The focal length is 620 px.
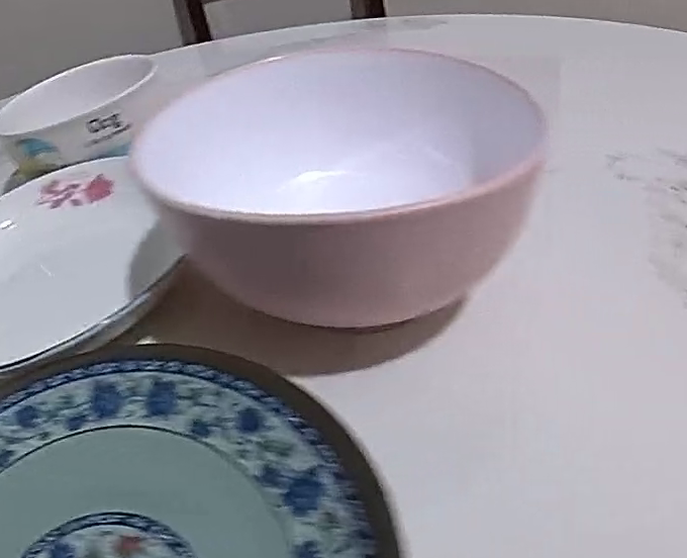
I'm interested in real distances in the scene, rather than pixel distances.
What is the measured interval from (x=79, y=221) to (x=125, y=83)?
0.130 meters

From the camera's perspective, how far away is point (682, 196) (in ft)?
1.065

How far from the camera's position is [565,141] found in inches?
14.75

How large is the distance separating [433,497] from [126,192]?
24.1 centimetres

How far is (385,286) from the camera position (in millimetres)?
187

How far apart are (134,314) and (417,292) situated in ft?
0.374

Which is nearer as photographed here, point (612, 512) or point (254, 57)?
point (612, 512)

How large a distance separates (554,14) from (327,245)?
1230mm

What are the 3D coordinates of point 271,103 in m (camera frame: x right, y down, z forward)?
(-0.029, -0.081, 0.277)

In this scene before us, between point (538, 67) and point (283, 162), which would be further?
point (538, 67)

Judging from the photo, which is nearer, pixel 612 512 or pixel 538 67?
pixel 612 512

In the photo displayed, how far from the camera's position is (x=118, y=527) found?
17.8 cm

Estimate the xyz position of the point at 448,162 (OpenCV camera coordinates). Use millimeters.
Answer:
(48, -54, 277)

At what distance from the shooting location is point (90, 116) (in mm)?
329

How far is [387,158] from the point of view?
28.9cm

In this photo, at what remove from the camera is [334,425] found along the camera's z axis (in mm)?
184

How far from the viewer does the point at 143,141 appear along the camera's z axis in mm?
226

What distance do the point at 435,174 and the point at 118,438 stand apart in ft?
0.583

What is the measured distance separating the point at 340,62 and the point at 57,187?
183 millimetres

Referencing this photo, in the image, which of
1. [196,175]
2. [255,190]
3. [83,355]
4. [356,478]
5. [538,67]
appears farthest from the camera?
[538,67]

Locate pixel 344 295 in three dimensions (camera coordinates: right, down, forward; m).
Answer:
(0.000, 0.005, 0.190)

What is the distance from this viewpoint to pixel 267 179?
277 millimetres

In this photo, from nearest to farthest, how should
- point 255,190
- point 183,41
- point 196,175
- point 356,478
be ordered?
point 356,478, point 196,175, point 255,190, point 183,41
